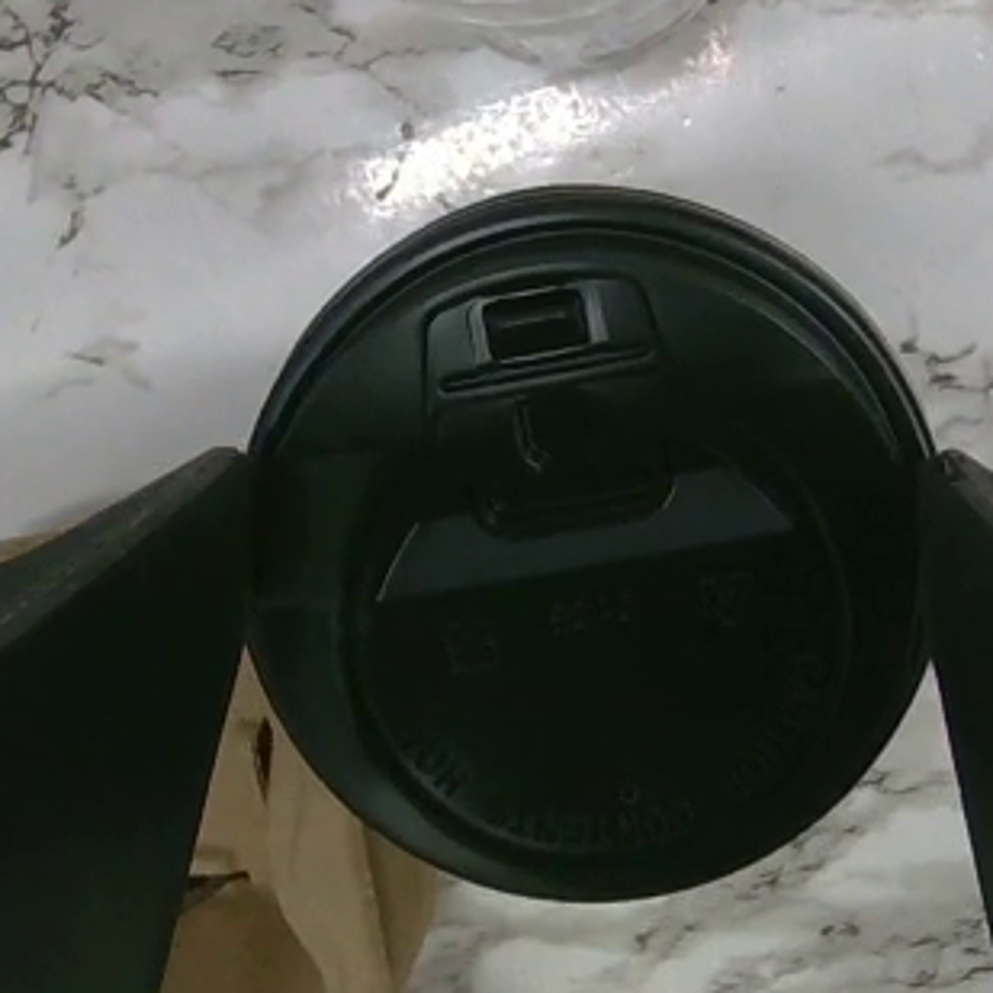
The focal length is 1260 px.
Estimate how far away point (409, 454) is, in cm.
14.5
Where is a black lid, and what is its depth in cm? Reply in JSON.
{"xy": [589, 634], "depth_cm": 14.9}
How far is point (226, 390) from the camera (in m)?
0.268
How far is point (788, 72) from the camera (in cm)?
25.6
